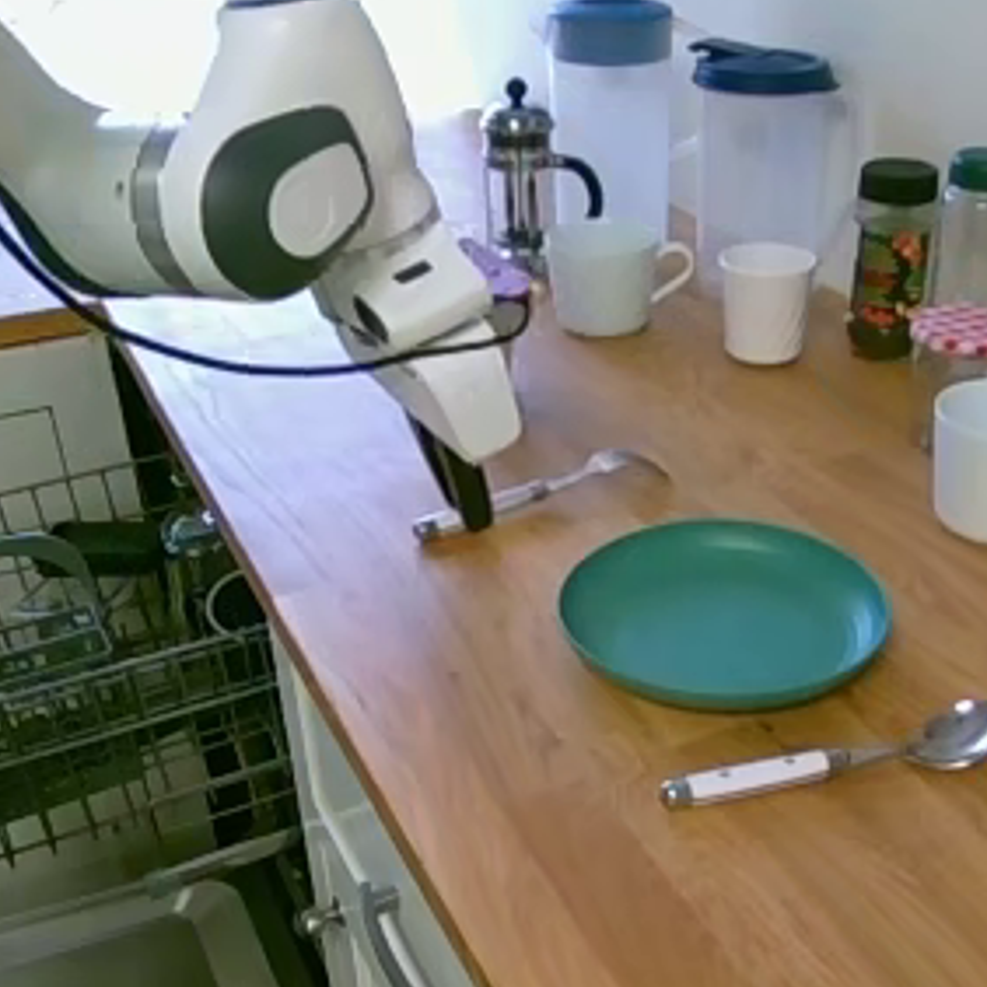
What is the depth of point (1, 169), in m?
0.673
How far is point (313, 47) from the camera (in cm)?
68.1
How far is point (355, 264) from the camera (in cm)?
75.3
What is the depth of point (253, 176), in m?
0.645
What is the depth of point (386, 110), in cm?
72.2
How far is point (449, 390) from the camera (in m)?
0.754
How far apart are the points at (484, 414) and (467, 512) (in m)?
0.137
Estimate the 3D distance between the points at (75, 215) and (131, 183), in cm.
4.5
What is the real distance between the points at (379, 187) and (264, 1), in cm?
10.5
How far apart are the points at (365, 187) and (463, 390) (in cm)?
11.9
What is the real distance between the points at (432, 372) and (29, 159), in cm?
22.4
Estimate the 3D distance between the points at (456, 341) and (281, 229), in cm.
12.3
